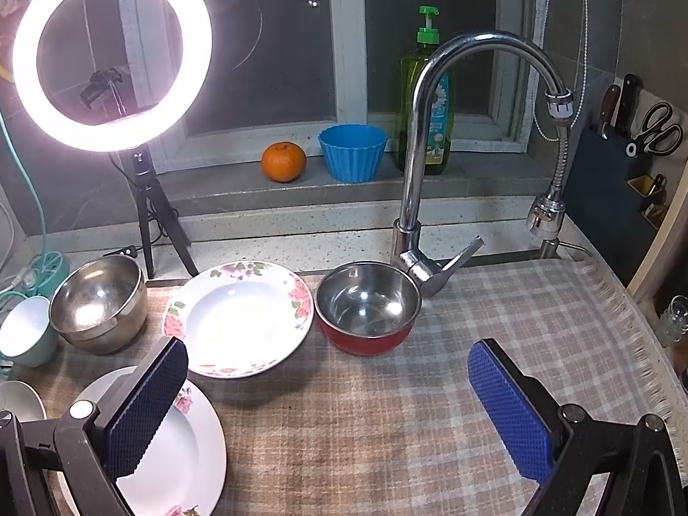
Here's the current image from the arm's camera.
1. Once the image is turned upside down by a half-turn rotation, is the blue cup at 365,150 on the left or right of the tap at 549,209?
right
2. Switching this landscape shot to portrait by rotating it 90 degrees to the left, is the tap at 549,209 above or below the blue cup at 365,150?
above
